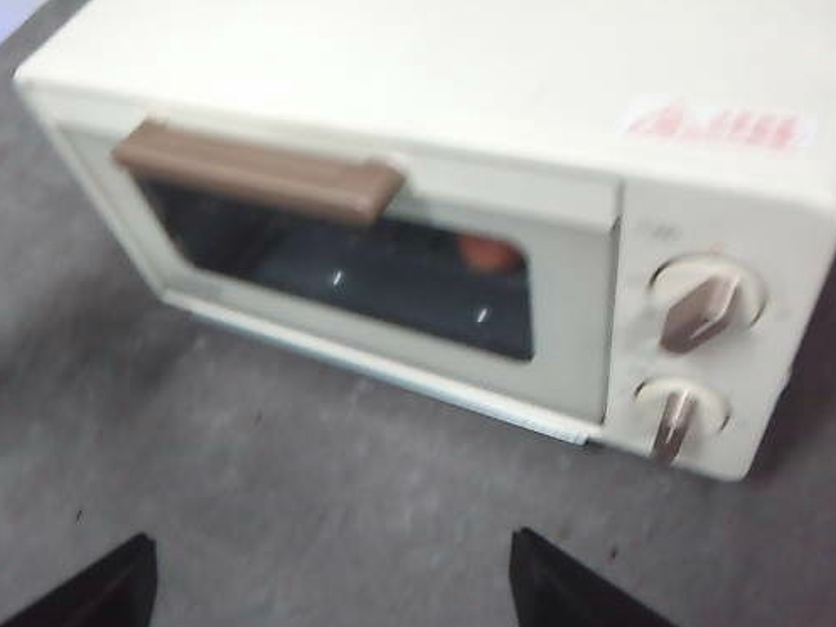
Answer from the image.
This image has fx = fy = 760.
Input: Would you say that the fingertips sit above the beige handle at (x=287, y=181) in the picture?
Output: no
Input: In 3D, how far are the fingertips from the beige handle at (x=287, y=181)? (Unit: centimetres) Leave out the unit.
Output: 20.4
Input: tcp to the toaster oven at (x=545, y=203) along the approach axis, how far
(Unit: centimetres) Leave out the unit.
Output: 17.0
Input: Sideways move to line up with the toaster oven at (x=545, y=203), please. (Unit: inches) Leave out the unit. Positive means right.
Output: 3.0
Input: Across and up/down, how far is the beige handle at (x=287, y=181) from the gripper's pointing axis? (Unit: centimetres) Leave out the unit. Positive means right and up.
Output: [-1.8, 3.5]
